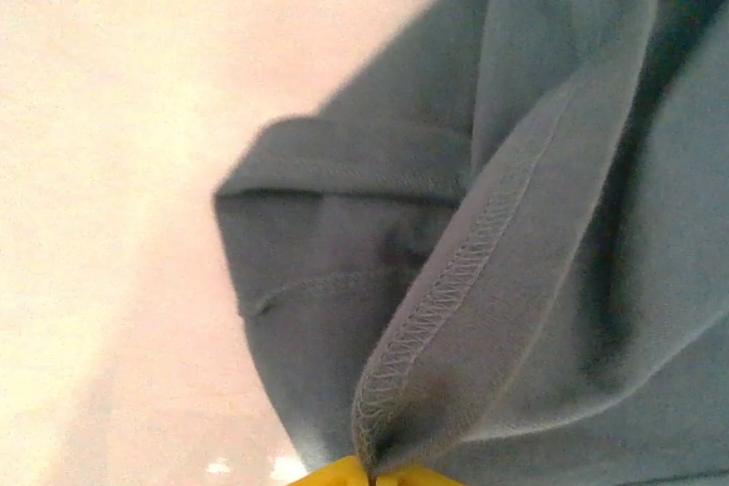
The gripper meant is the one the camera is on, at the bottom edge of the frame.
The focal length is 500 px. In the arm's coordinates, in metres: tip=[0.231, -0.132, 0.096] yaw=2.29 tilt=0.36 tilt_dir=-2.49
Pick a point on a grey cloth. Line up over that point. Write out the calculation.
Grey cloth: pixel (590, 361)
Going straight down, the gripper lands at: (368, 378)
Gap right in the image ≈ 0.068 m
Gap up in the image ≈ 0.009 m
Image right, in the arm's axes = (cos(yaw), sin(yaw)) = (cos(2.29), sin(2.29)) = (-0.659, 0.752)
Image up, in the arm's axes = (-sin(yaw), cos(yaw)) = (-0.752, -0.659)
Move = gap right * image right + gap up * image up = 0.068 * (-0.659, 0.752) + 0.009 * (-0.752, -0.659) = (-0.052, 0.045) m
Goal = tip + move = (0.231, -0.132) + (-0.052, 0.045) = (0.179, -0.087) m
Distance to move = sqrt((-0.052)^2 + 0.045^2) = 0.069 m
Lined up before the move (within 0.02 m)? 0.069 >= 0.02, so no
